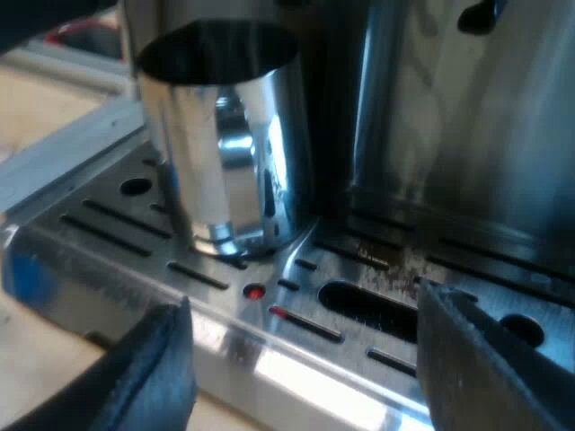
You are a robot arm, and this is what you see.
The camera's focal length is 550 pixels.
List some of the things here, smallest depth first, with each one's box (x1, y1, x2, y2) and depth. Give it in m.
stainless steel cup: [137, 20, 313, 255], 0.219 m
silver espresso machine: [2, 0, 575, 431], 0.268 m

